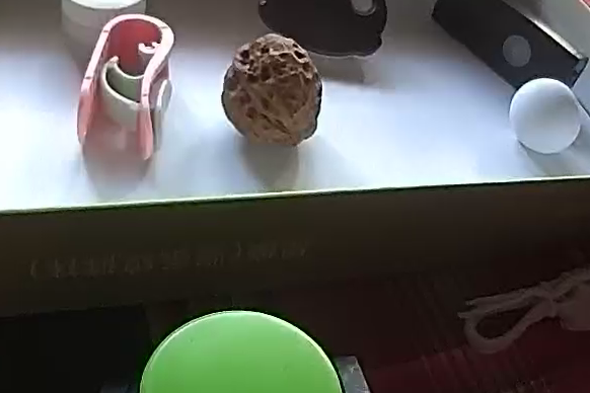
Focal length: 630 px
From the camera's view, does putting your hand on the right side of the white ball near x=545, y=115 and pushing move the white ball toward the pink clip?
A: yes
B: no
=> A
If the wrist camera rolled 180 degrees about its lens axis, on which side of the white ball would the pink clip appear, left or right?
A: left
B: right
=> B
